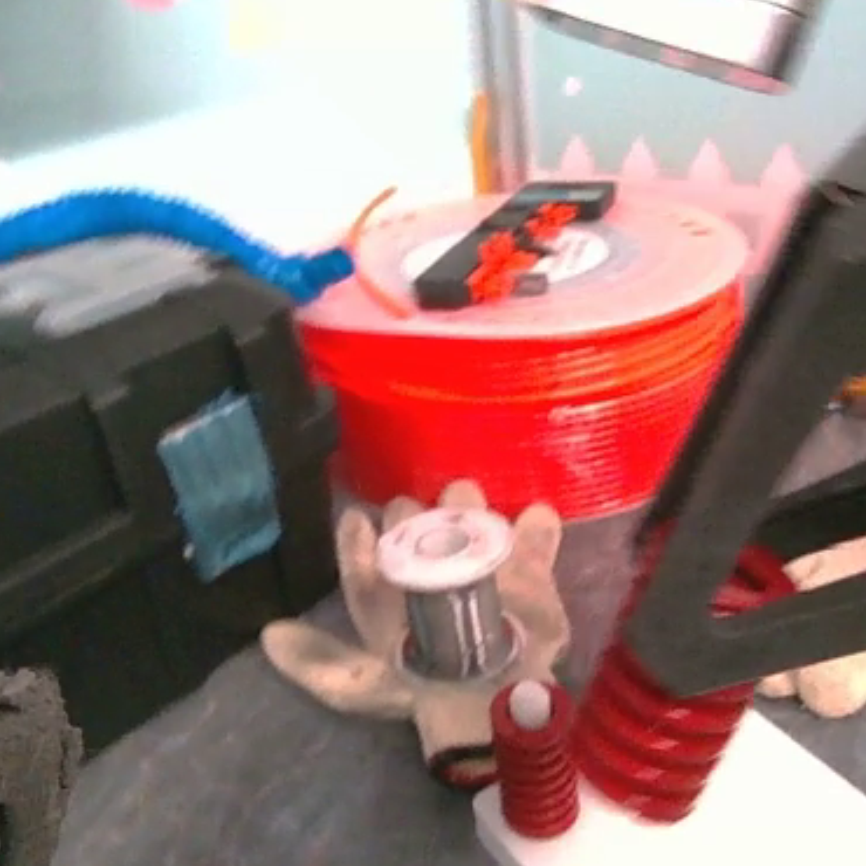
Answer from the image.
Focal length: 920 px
What is the separation between the fingertips and the worn glove at [363, 679]? A rough figure will do.
=> 35 centimetres
What is the separation between the fingertips and the large red metal spring at [649, 747]? A rough figure will do.
=> 7 centimetres
